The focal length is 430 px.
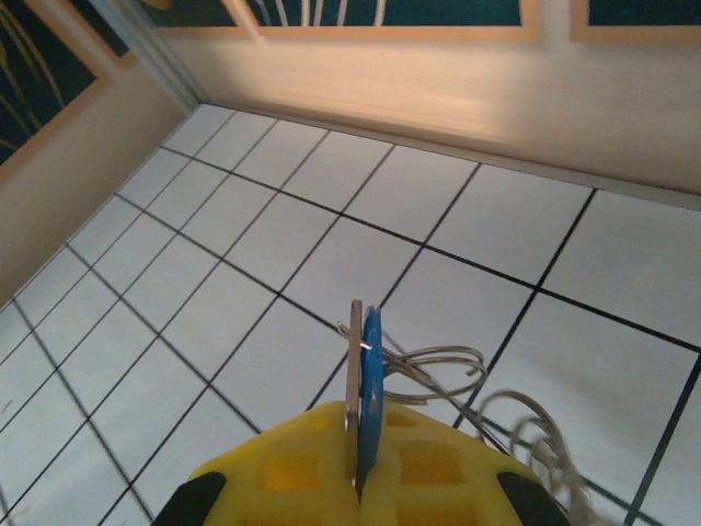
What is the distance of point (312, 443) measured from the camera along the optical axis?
0.238 ft

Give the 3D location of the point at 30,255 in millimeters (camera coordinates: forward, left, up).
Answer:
(639, 478, 17)

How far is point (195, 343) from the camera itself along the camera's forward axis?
1.359ft

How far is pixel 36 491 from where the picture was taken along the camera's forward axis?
392 millimetres

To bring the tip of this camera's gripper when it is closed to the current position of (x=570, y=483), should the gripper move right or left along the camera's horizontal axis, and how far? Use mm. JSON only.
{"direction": "right", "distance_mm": 120}

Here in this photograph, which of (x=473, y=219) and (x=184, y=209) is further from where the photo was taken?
(x=184, y=209)

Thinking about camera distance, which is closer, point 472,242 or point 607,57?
point 607,57

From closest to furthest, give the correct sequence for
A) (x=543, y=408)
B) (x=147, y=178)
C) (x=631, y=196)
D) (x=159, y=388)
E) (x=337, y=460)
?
(x=337, y=460) → (x=543, y=408) → (x=631, y=196) → (x=159, y=388) → (x=147, y=178)

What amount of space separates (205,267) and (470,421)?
319 millimetres

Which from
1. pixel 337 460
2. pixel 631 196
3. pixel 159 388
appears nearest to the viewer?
pixel 337 460

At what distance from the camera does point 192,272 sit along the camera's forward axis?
476 mm

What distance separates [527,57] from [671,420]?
10.01 inches

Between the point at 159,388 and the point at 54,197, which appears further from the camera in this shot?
the point at 54,197

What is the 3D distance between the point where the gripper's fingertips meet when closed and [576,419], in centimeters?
21.9

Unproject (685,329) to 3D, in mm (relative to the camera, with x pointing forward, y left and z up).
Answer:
(259, -203, -37)

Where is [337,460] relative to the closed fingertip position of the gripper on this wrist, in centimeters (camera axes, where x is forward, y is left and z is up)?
(-2.6, 0.4, 0.4)

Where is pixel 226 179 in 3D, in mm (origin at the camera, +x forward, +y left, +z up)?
(548, 157, 112)

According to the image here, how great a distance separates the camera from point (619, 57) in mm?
273

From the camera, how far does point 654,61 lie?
10.33 inches

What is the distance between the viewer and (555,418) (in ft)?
0.859

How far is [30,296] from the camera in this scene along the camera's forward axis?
584mm

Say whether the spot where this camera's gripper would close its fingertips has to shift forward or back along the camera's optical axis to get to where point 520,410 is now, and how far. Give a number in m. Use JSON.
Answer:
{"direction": "forward", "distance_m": 0.179}

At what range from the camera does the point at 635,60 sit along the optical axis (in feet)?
0.881

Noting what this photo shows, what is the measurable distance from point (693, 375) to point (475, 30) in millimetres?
271

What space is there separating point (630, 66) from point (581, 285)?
0.474 feet

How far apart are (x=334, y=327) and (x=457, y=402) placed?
12.0 cm
